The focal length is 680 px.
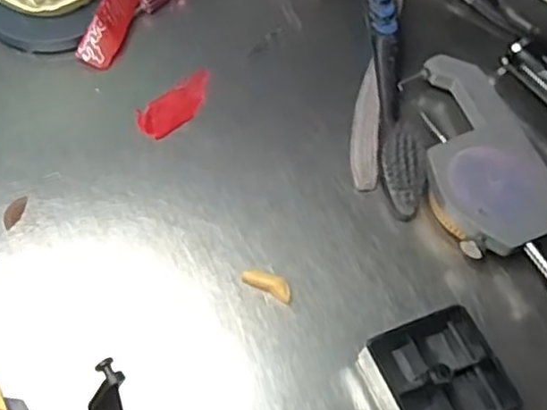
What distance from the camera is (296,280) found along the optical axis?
0.24 metres

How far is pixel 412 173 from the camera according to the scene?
0.25 m

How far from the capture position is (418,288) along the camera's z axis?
0.798 ft

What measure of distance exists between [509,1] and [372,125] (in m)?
0.07

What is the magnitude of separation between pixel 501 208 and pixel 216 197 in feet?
0.31

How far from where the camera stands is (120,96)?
263 mm

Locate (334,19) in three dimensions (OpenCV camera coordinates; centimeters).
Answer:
(2.4, -7.9, 29.5)

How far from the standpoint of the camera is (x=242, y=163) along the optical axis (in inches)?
10.15

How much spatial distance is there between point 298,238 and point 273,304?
0.089ft

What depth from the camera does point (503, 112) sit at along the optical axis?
262 mm

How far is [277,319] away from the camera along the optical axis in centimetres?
23.0

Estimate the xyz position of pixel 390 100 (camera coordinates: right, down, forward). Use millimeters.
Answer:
(42, -40, 269)

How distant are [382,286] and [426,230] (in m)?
0.03

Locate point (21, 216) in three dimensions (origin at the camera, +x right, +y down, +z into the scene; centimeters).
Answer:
(-9.3, 0.4, 23.6)

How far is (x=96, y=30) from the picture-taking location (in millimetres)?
267

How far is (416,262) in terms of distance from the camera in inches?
9.75

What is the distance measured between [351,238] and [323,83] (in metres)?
0.07
